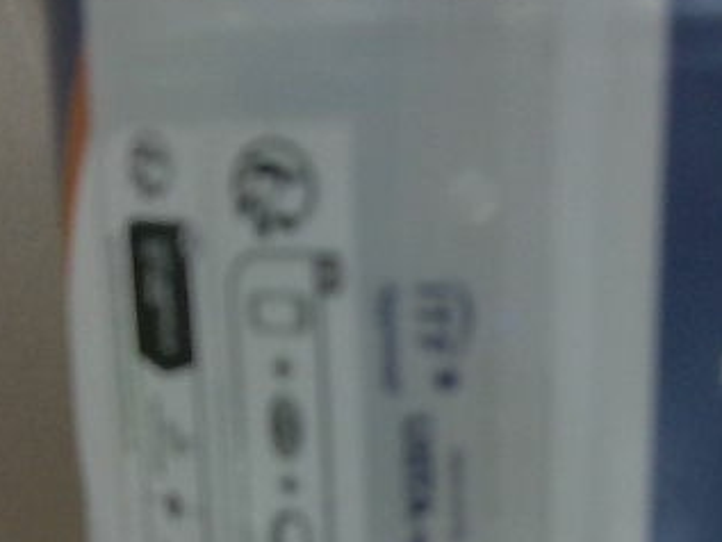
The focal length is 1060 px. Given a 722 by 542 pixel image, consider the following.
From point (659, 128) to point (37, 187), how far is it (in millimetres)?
132

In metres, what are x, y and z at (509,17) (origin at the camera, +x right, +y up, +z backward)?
(0.010, 0.016, -0.070)

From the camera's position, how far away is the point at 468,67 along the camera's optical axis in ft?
0.231

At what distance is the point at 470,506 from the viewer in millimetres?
70

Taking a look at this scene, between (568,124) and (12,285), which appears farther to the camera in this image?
(12,285)

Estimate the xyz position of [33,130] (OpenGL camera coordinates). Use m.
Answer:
(-0.056, 0.024, -0.185)

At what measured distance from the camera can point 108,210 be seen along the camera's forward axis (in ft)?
0.243

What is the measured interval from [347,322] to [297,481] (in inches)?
0.45

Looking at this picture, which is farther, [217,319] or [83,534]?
[83,534]

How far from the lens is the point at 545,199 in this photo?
2.87 inches

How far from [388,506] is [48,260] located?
129 mm

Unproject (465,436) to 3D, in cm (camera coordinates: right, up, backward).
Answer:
(0.7, -1.1, -6.9)

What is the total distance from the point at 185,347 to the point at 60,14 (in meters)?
0.077

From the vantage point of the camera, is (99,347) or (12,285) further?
(12,285)

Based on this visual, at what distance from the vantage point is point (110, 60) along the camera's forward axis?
75 millimetres

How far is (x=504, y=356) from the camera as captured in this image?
0.070m

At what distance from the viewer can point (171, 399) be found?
0.072 m

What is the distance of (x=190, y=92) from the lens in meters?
0.072

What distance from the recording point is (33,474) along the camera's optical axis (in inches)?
7.22

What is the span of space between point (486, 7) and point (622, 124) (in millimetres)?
14
